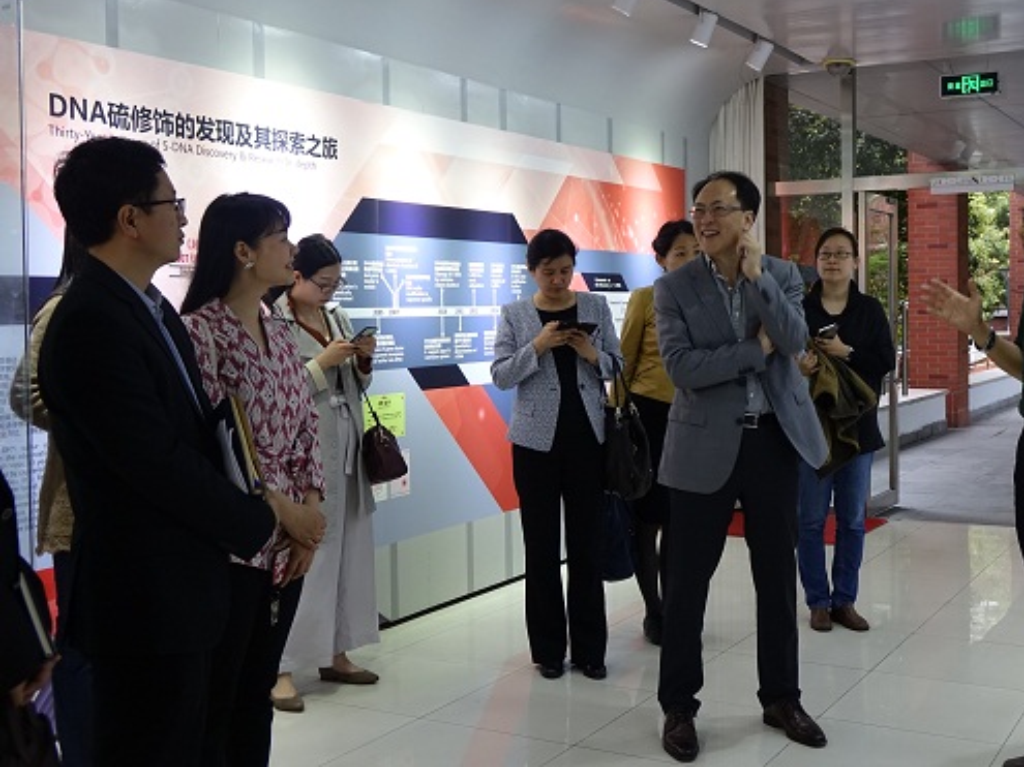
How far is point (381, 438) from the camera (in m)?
4.595
